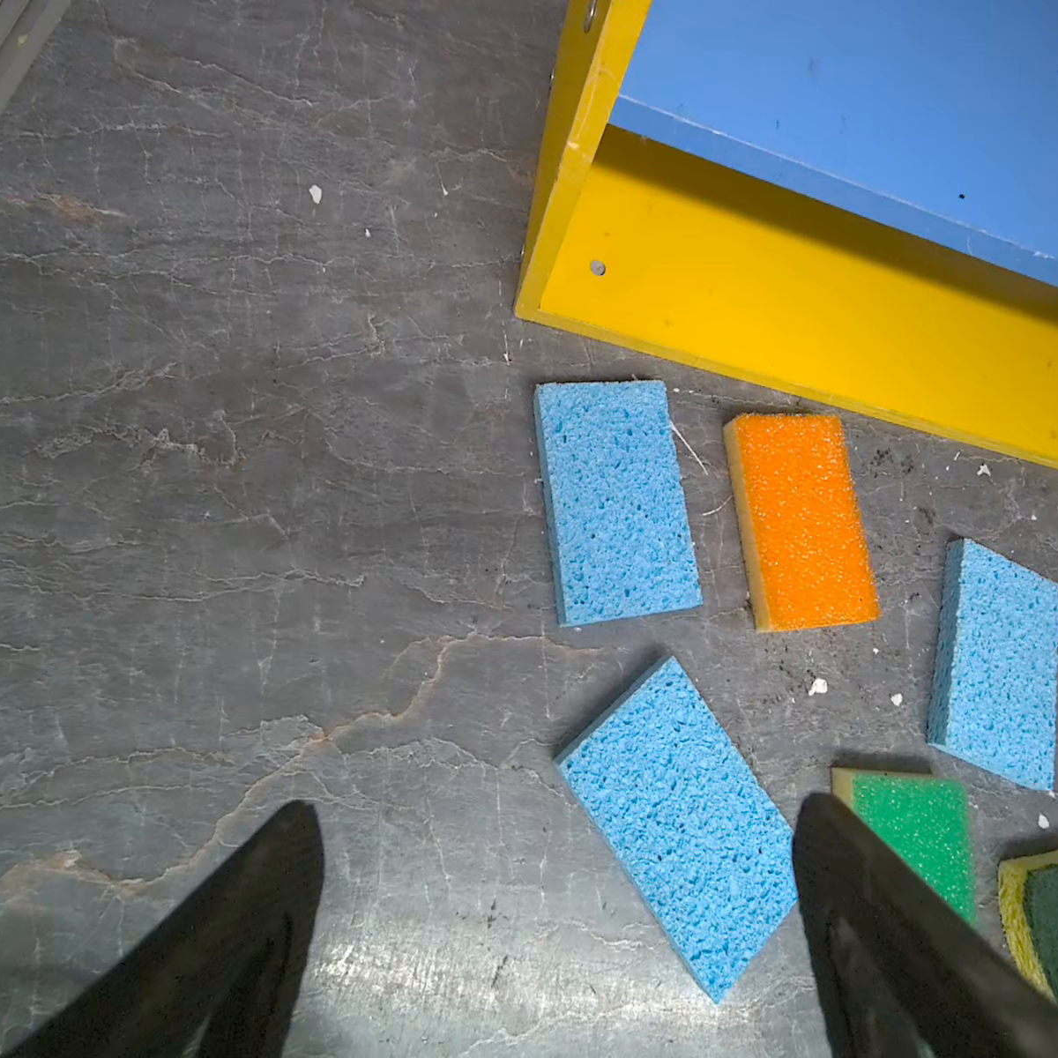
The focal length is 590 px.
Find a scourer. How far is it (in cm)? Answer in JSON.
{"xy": [788, 460], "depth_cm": 33.8}
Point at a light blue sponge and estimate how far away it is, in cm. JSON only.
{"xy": [1000, 611], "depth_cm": 35.8}
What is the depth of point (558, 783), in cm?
28.4
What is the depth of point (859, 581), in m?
0.332
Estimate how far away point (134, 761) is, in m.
0.245
